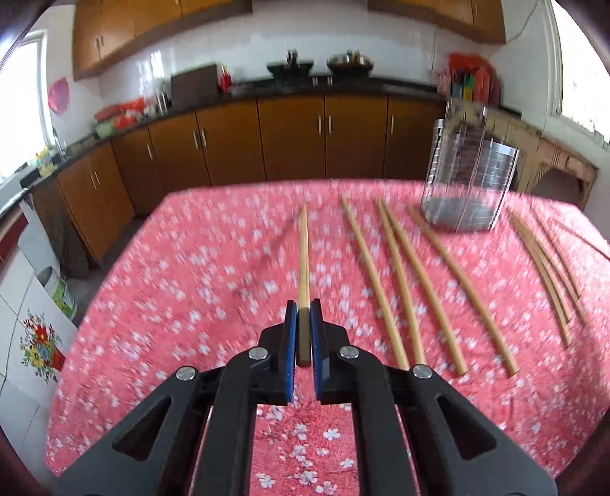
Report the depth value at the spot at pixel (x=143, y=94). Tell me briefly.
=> Roughly 129.3 centimetres from the viewpoint.
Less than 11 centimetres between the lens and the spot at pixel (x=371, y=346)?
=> no
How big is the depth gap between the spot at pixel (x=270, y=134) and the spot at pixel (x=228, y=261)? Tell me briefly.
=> It's 96.7 centimetres farther away.
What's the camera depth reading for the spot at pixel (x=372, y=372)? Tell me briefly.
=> The camera is 6.7 centimetres from the spot at pixel (x=372, y=372).
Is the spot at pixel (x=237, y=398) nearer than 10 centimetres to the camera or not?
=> yes
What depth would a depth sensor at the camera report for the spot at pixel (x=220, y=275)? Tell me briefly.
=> It's about 23.1 centimetres away.
